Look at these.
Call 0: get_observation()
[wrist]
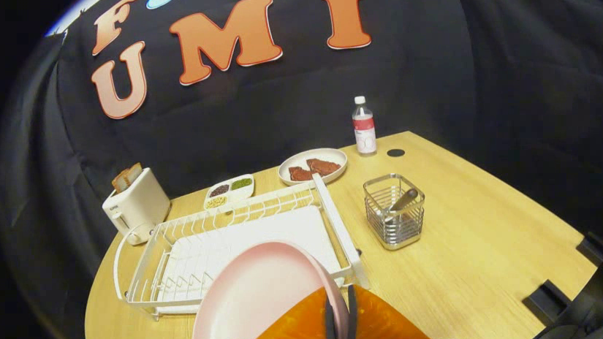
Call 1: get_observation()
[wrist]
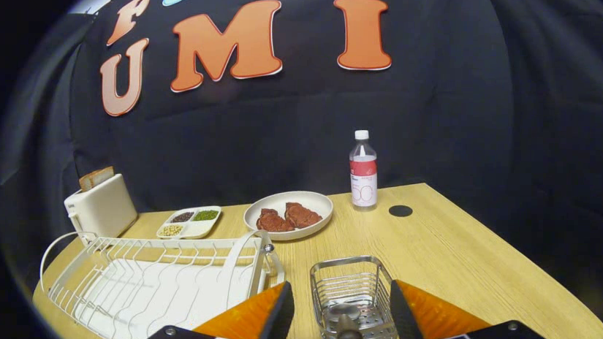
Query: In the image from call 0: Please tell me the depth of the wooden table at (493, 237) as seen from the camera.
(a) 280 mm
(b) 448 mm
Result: a
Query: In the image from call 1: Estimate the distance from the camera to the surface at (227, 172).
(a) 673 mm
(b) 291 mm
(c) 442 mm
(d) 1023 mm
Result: a
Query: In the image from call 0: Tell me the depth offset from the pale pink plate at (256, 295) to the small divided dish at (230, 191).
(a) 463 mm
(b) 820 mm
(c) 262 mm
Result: a
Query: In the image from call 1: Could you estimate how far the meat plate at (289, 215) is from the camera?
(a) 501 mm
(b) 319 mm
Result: a
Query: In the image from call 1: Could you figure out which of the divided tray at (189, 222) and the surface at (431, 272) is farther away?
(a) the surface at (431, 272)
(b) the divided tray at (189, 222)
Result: b
